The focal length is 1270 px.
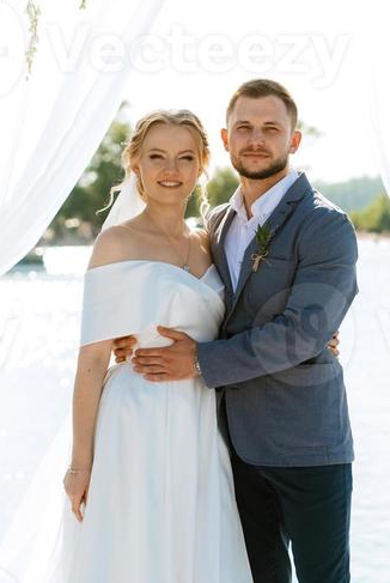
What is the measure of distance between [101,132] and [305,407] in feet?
3.58

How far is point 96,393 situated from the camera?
9.82ft

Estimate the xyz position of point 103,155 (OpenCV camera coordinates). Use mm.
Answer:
(-2088, -3105, 29139)

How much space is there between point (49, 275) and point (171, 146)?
95.9 ft

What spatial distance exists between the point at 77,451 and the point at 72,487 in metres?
0.08

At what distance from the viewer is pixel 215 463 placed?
9.72 ft

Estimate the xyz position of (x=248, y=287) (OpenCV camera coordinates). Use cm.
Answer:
(13, -1, 301)

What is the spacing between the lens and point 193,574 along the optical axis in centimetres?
293

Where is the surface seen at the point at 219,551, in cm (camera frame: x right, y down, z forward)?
(6, 60, 293)

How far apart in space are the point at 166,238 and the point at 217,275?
16 cm

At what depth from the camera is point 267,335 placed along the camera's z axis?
2854 millimetres

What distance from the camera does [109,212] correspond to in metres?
3.21

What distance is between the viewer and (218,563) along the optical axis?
291 centimetres

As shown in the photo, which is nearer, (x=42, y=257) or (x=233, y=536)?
(x=233, y=536)

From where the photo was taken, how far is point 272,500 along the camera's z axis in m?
3.07

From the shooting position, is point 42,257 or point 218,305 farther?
point 42,257

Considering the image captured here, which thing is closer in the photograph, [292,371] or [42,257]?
[292,371]

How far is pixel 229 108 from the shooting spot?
3.10m

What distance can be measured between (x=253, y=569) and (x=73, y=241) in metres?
29.0

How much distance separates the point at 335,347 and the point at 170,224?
19.6 inches

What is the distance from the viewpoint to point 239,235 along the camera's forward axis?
10.2 ft
